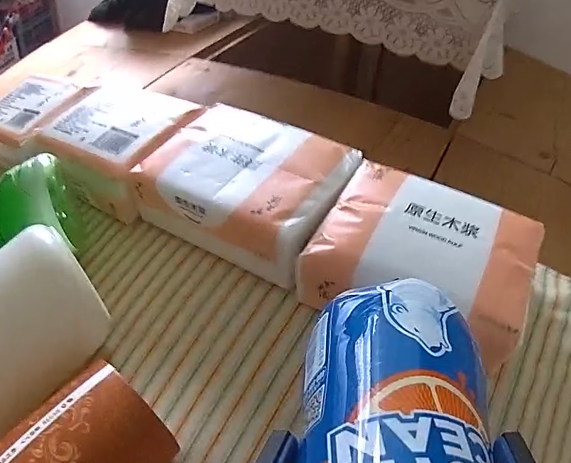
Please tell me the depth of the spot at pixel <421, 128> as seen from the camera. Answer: 931 mm
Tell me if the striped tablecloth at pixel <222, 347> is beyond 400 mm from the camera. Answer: No
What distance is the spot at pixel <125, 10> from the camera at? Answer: 1281 mm
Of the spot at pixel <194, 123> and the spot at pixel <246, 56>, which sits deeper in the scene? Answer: The spot at pixel <246, 56>
